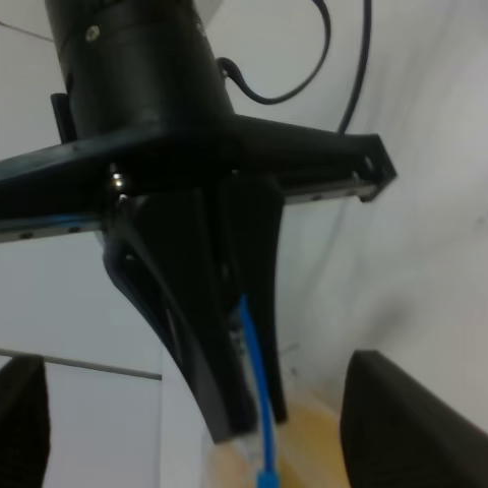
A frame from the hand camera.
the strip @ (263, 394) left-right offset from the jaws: right 2.1cm
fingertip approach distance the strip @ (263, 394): 4.7cm
